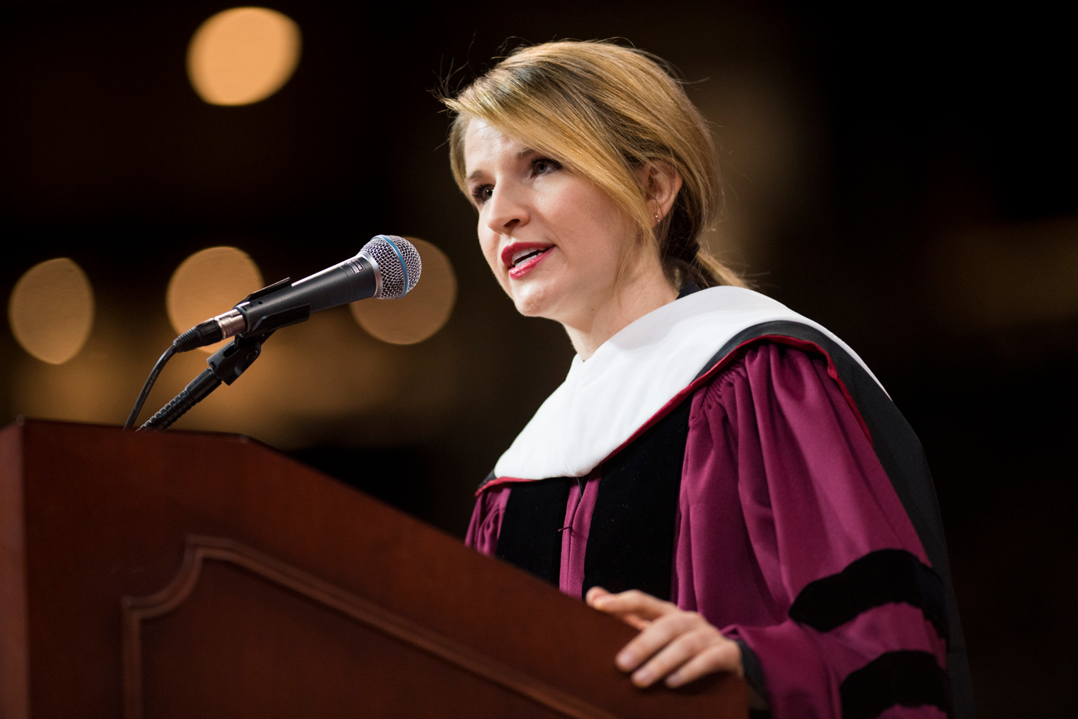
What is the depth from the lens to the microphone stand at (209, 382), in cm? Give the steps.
Edge pixels: (139, 430), (272, 331)
True size parallel to the image plane ≈ 13.0 cm
Size in pixels = √((272 − 139)² + (430 − 331)²) = 166 px
Focal length ≈ 4160 px
Depth = focal length × true size ÷ size in pixels = 4160 × 13.0 ÷ 166 = 325.8 cm
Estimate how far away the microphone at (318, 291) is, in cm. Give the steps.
Edge pixels: (173, 341), (419, 278)
True size parallel to the image plane ≈ 20.0 cm
Size in pixels = √((419 − 173)² + (341 − 278)²) = 254 px
Depth = focal length × true size ÷ size in pixels = 4160 × 20.0 ÷ 254 = 327.6 cm
